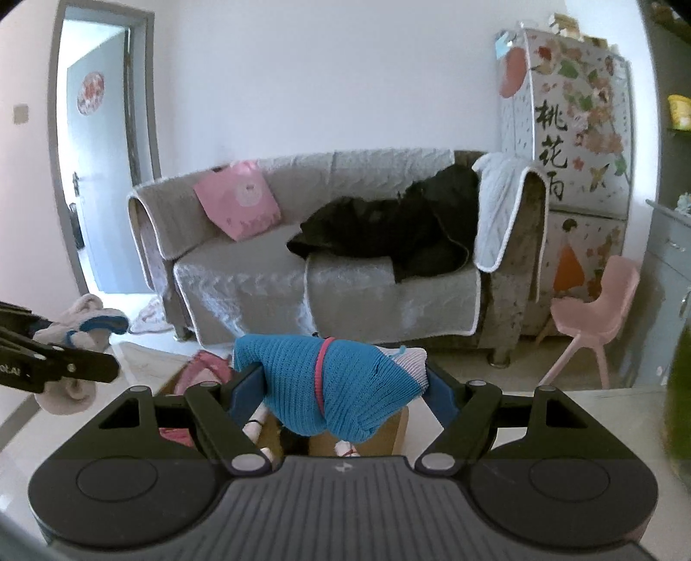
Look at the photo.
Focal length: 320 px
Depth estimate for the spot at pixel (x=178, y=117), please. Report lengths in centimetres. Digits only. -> 156.0
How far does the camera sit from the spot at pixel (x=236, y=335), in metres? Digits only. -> 1.264
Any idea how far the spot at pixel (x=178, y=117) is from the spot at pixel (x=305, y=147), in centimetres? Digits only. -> 87.3
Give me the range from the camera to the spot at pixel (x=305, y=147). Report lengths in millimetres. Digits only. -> 1565
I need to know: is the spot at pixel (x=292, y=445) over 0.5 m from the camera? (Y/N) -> N
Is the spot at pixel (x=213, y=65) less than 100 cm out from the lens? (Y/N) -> N
